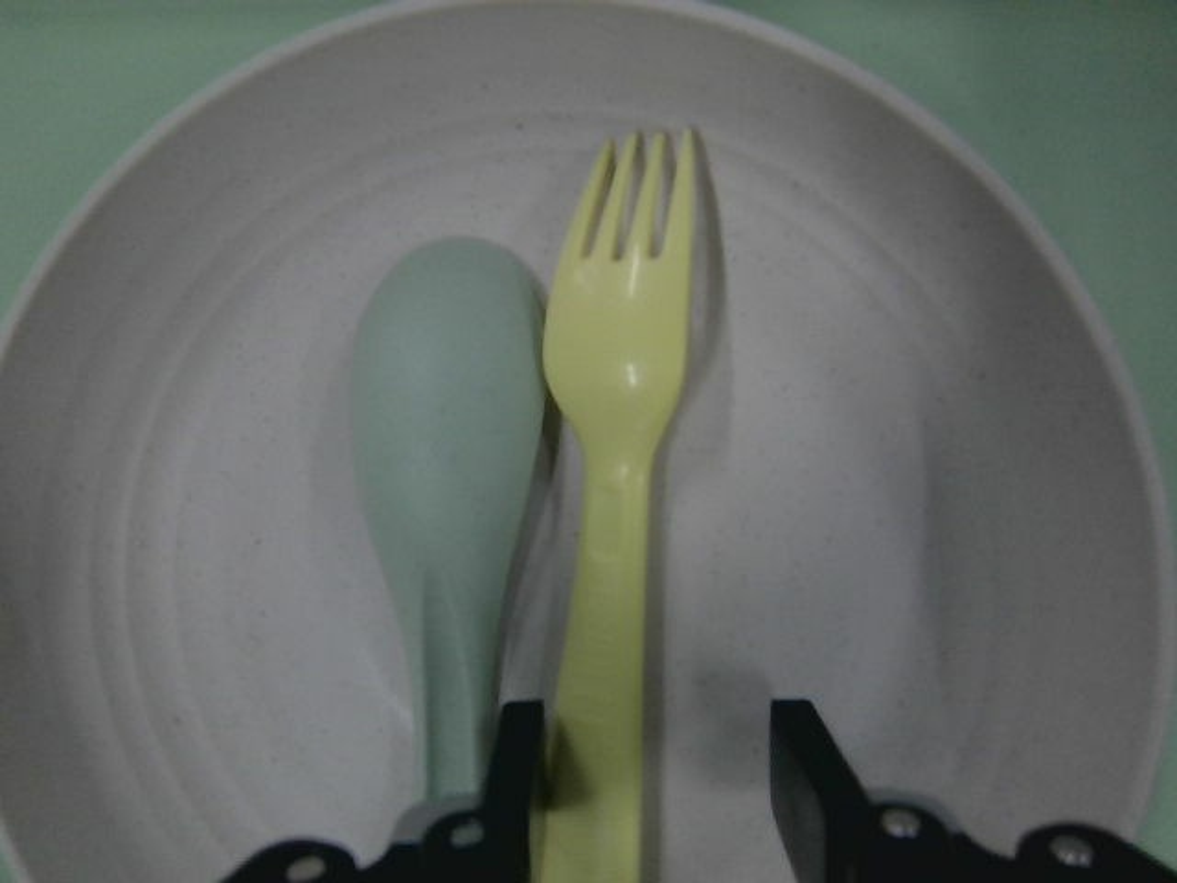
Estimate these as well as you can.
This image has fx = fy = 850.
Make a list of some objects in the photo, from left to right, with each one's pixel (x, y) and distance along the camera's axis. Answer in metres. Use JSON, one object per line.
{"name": "green plastic spoon", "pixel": [447, 389], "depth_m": 0.146}
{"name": "yellow plastic fork", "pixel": [615, 341], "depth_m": 0.149}
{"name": "white plate", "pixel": [909, 484], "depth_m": 0.154}

